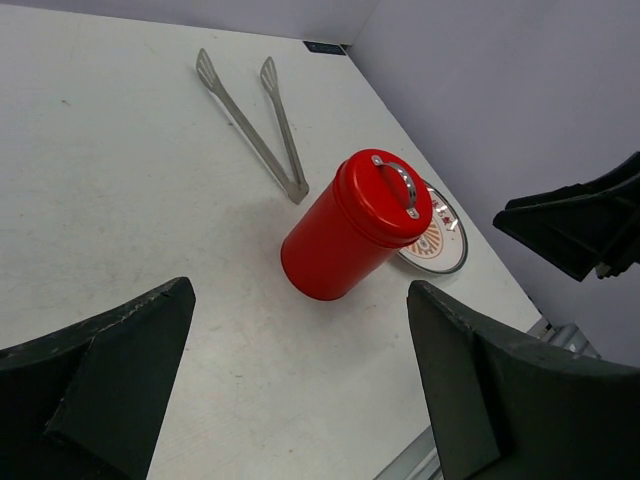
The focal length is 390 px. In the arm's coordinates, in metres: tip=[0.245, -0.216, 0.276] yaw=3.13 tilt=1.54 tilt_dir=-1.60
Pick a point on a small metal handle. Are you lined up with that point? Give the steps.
Small metal handle: pixel (376, 159)
Going straight down, the gripper lands at: (161, 427)
Error right in the picture ≈ 0.126 m
Error up in the picture ≈ 0.233 m
Picture right, in the arm's axes = (cos(yaw), sin(yaw)) = (cos(3.13), sin(3.13)) = (-1.000, 0.012)
Picture up, in the arm's axes = (-sin(yaw), cos(yaw)) = (-0.012, -1.000)
Move = error right · picture right + error up · picture up = 0.126 · (-1.000, 0.012) + 0.233 · (-0.012, -1.000) = (-0.129, -0.231) m
Goal = tip + move = (0.245, -0.216) + (-0.129, -0.231) = (0.116, -0.447) m
Length of the move = √((-0.129)² + (-0.231)²) = 0.265 m
Lined up (within 0.02 m)? 0.265 ≥ 0.02, so no
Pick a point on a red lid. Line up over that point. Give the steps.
Red lid: pixel (372, 189)
Going straight down, the gripper lands at: (161, 427)
Error right in the picture ≈ 0.120 m
Error up in the picture ≈ 0.191 m
Picture right, in the arm's axes = (cos(yaw), sin(yaw)) = (cos(3.13), sin(3.13)) = (-1.000, 0.012)
Picture up, in the arm's axes = (-sin(yaw), cos(yaw)) = (-0.012, -1.000)
Move = error right · picture right + error up · picture up = 0.120 · (-1.000, 0.012) + 0.191 · (-0.012, -1.000) = (-0.122, -0.190) m
Goal = tip + move = (0.245, -0.216) + (-0.122, -0.190) = (0.123, -0.406) m
Length of the move = √((-0.122)² + (-0.190)²) = 0.226 m
Lined up already (within 0.02 m)? 0.226 ≥ 0.02, so no
